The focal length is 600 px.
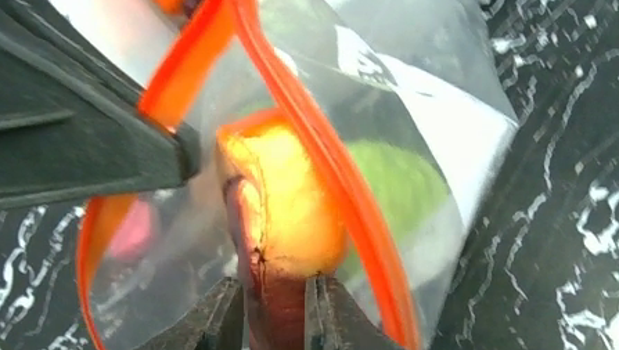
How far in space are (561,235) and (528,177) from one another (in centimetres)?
4.3

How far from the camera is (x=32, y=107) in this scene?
16.9 centimetres

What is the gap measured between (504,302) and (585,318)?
1.76 inches

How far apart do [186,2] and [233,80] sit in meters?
0.38

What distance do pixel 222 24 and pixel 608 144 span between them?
287 mm

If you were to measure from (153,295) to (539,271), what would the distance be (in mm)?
249

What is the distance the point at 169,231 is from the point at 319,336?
0.09 m

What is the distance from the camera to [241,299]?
149mm

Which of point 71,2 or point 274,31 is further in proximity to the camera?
point 71,2

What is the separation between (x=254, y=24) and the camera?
0.15 m

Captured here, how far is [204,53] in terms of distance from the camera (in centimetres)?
15.8

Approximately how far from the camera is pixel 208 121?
16.5 cm

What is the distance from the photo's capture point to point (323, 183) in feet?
0.49

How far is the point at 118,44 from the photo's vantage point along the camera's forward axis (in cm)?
42.7

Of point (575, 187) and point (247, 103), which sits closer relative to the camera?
point (247, 103)

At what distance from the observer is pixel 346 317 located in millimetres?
111

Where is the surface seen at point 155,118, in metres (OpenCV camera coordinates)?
(-0.043, -0.016, 0.167)

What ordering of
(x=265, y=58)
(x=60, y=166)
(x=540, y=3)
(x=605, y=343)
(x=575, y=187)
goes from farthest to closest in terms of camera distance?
(x=540, y=3)
(x=575, y=187)
(x=605, y=343)
(x=60, y=166)
(x=265, y=58)

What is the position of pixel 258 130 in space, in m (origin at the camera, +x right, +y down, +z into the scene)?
(-0.013, -0.011, 0.152)

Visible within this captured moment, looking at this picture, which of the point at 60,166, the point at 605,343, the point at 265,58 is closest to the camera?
the point at 265,58

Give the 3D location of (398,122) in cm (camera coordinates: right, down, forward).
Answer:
(2.6, -1.5, 17.7)

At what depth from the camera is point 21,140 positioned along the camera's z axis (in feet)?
0.57

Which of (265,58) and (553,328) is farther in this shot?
(553,328)
